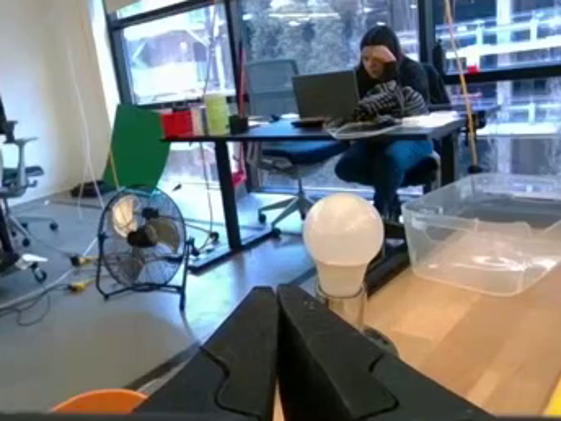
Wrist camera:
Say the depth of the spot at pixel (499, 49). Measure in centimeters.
324.7 centimeters.
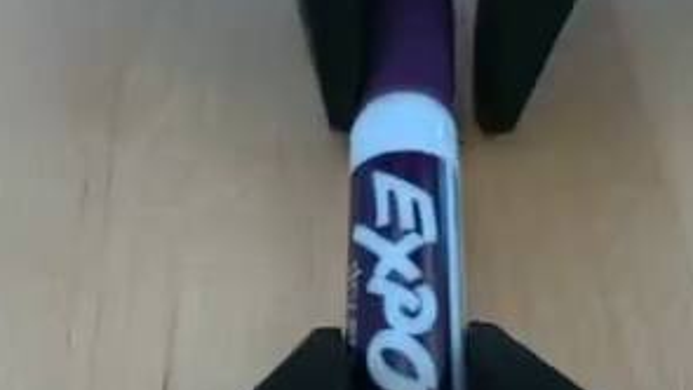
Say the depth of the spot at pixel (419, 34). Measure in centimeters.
12.4 centimeters.
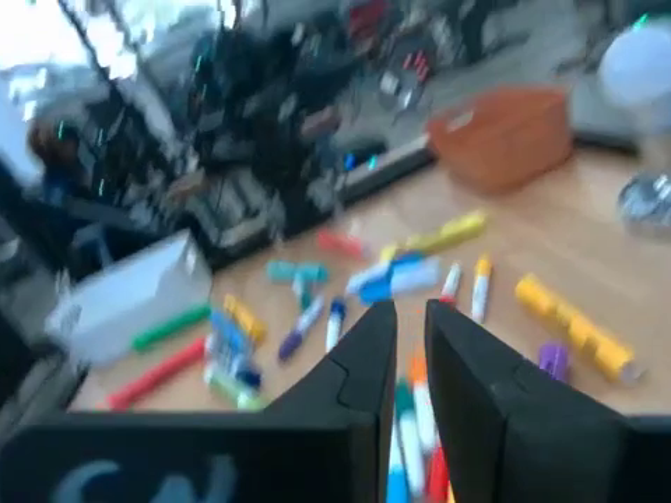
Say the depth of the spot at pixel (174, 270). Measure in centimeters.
61.5 centimeters.
